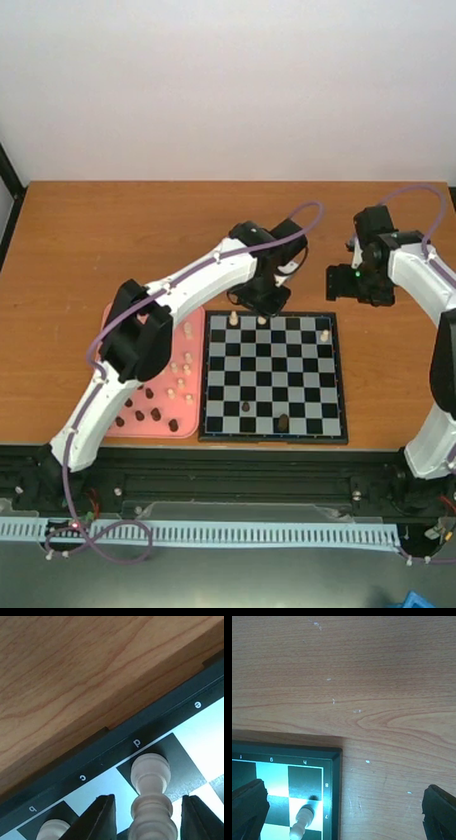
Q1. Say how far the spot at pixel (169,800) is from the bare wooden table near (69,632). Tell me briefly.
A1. Roughly 8.5 centimeters in a straight line.

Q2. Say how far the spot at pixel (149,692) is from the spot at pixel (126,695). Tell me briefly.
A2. Roughly 1.2 centimeters in a straight line.

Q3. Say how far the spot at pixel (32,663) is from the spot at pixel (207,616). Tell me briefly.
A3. Roughly 8.4 centimeters in a straight line.

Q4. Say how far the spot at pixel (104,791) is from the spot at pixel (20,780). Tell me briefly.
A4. Roughly 5.1 centimeters in a straight line.

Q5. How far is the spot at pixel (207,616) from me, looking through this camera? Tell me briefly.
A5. 11.4 centimeters, roughly.

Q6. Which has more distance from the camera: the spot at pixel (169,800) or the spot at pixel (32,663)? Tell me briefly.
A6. The spot at pixel (32,663) lies farther out.

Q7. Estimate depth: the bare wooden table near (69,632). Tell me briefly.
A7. Looks like 12.4 centimeters.

